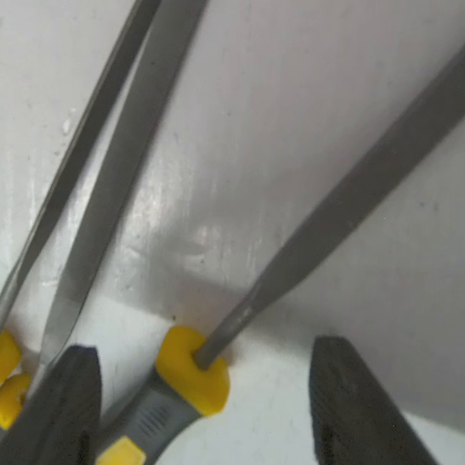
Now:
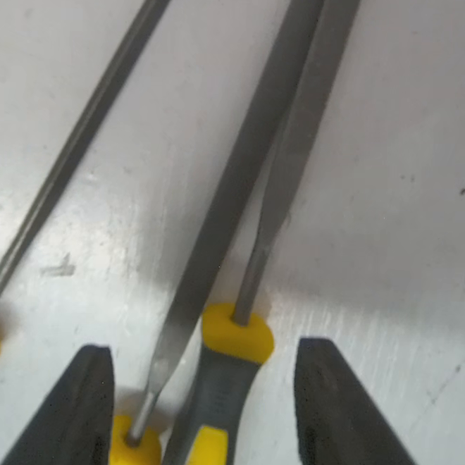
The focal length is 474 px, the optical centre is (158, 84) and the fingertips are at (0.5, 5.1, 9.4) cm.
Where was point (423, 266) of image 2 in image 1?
[460, 316]
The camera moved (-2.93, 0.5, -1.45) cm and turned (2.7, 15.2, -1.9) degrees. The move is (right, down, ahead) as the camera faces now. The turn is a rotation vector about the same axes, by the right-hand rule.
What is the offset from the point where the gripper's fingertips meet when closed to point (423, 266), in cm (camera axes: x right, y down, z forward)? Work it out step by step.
Match in image 1: (460, 316)
Lens distortion: small
Without the rotation = (460, 316) rotated by (-2.7, -15.2, 1.9) degrees = (303, 322)
Shift in x = 303 - 423 = -120 px
Pixels from centre = 303 - 158 = 145 px
Depth = (focal length * move right - pixels from centre * move ahead) / shift = (474 * (-2.93) - 145 * (-1.45)) / (-120) = (-1388.82 - (-210.25)) / (-120) = -1178.57 / (-120) = 9.8 cm
Right of the camera: about 5.5 cm
Down from the camera: about 3.5 cm
Offset = (right, down, depth) - fingertips = (5.5, 3.5, 9.8) - (0.5, 5.1, 9.4) = (5.0, -1.6, 0.4) cm
Would the fingertips close on that exact spot? maybe
